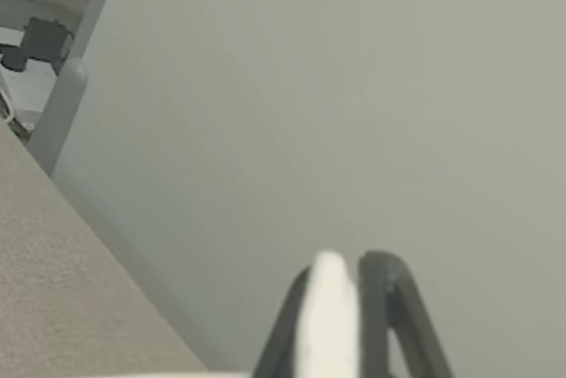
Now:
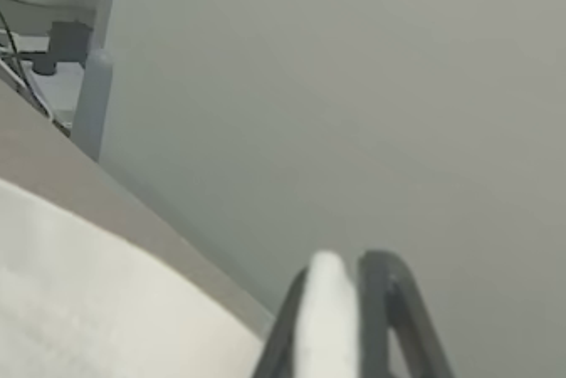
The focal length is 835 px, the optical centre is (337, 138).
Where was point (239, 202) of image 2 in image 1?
[191, 247]
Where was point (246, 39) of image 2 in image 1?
[230, 84]
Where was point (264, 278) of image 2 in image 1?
[203, 330]
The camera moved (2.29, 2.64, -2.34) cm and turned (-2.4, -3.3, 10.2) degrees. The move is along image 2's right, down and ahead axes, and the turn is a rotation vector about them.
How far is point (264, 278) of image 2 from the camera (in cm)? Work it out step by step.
Match in image 1: (203, 330)
Lens distortion: small
Corrected for the turn = (203, 330) rotated by (2.4, 3.3, -10.2) degrees = (285, 309)
Disparity in y = 309 - 278 = 31 px
Pixels from centre = 309 - 138 = 171 px
Depth = (focal length × move down - pixels from centre × move ahead) / disparity = (835 × 2.64 - 171 × (-2.34)) / 31 = (2204.4 - (-400.14)) / 31 = 2604.54 / 31 = 84.0 cm
